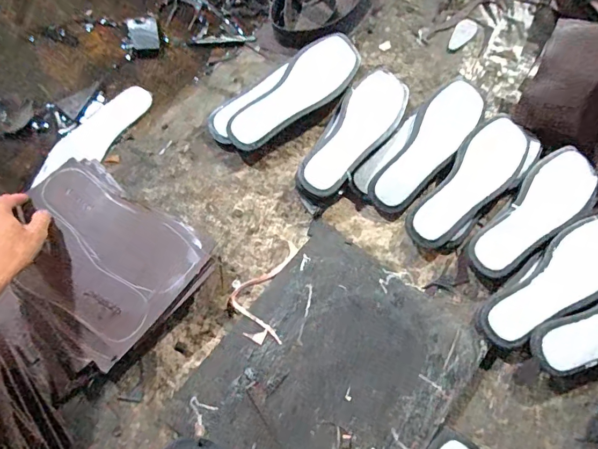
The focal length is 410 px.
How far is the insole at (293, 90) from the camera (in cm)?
61.4
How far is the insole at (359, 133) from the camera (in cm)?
61.0
